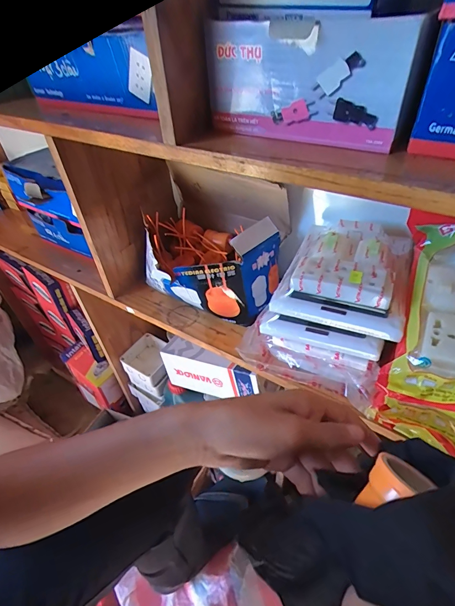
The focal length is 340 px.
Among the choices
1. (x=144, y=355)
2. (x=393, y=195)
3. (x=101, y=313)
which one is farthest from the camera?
(x=144, y=355)

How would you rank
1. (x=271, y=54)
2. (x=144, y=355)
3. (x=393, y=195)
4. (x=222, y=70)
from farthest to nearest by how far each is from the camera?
(x=144, y=355), (x=222, y=70), (x=271, y=54), (x=393, y=195)

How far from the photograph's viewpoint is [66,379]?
1242 millimetres

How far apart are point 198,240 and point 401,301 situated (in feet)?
1.21

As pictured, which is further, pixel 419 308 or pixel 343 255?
pixel 343 255

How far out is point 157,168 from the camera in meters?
0.54

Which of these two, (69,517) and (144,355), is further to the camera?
(144,355)

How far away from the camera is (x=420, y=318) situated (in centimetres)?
33.1

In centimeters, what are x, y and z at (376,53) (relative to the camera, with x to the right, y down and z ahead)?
(10.9, -18.3, 24.9)

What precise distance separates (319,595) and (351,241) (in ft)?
1.09

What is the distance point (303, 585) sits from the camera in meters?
0.22

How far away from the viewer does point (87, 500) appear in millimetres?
294

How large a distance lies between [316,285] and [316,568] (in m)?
0.24

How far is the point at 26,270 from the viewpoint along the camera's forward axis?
87.5cm

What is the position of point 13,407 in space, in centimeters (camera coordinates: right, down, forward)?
(-74.8, 36.6, 118.9)

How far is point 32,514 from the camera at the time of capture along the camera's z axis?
11.53 inches

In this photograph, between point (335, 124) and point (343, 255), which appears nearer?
point (335, 124)

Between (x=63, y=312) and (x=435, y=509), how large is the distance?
0.92 m

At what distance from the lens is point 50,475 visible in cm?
29.3

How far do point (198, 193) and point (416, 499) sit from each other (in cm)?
53.1

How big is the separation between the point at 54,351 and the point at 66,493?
103.7cm

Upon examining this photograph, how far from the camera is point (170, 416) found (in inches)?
11.11

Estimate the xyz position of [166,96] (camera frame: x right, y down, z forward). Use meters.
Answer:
(-0.055, -0.187, 0.308)
